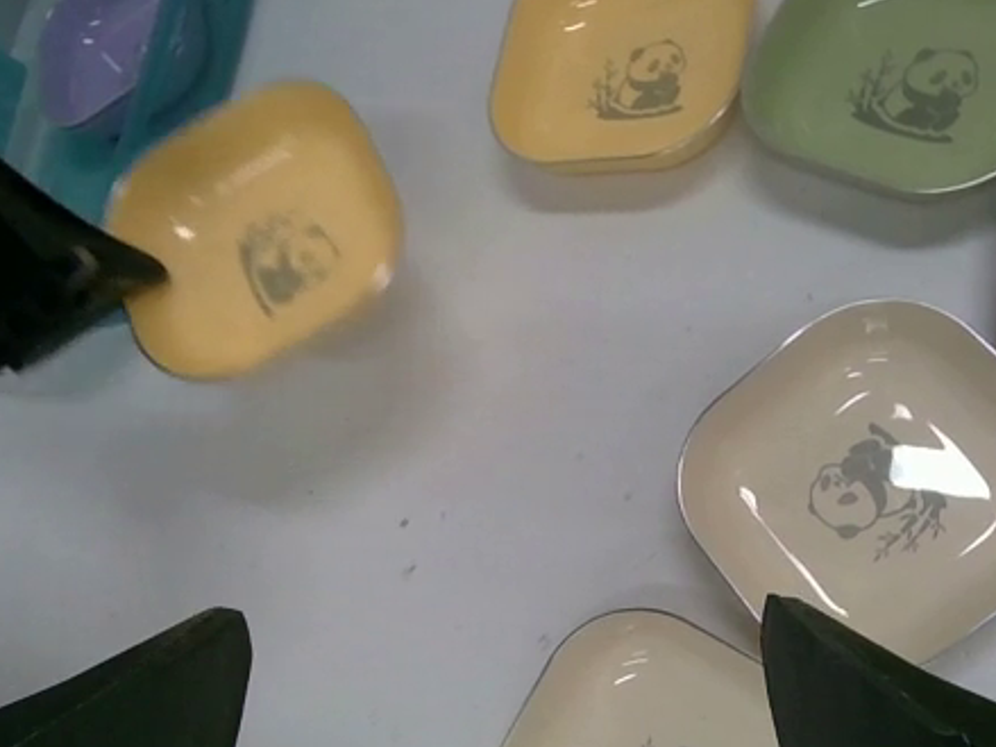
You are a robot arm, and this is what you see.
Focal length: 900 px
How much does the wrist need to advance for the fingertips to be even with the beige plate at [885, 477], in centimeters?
18.1

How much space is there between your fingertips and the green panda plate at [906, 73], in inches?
16.2

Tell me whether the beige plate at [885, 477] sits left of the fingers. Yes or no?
no

